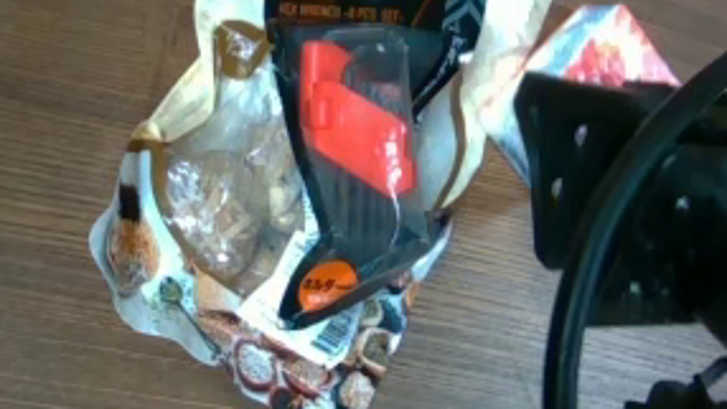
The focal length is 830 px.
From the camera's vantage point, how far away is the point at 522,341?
0.37 metres

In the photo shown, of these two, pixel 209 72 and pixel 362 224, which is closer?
pixel 362 224

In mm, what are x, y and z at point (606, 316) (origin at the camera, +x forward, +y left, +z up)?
(272, -72, -33)

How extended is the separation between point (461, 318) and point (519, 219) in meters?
0.05

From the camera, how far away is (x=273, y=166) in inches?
11.73

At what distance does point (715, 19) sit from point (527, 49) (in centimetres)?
10.3

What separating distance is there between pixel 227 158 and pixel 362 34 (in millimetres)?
65

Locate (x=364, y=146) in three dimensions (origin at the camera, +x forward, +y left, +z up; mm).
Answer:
(281, 1, 20)

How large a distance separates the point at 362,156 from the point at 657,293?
99mm

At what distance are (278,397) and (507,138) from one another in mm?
139

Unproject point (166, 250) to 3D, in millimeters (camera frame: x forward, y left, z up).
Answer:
(283, 69, -16)

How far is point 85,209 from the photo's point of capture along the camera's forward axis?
0.30 m

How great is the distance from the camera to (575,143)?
27.4cm

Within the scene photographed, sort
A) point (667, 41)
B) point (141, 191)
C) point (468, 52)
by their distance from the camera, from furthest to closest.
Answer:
point (667, 41) > point (468, 52) > point (141, 191)

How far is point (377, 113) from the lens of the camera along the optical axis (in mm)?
282

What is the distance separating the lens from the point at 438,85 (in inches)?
11.90

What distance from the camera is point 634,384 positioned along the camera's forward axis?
1.303 ft

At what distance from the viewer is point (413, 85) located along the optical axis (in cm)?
29.4

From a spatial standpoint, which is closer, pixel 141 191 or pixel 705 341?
pixel 141 191

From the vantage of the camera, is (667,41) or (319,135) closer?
(319,135)

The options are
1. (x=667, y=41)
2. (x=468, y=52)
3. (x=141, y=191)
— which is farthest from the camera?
(x=667, y=41)

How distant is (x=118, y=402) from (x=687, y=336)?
0.846 feet

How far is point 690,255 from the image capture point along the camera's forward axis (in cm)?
26.4
